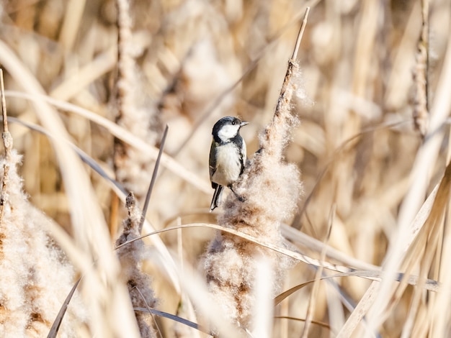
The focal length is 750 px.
open gripper how much for the small bird @ <226, 157>? -> Around 4.9 cm.
I'd like to know the width of the thin twig @ <153, 179>. -> Around 0.6 cm.
What depth does the camera see the dry grass blade @ <293, 255> at? -> Around 86.4 cm.
how far away is the dry reed stalk @ <256, 213> from the camera in this shot -> Around 88.8 cm.
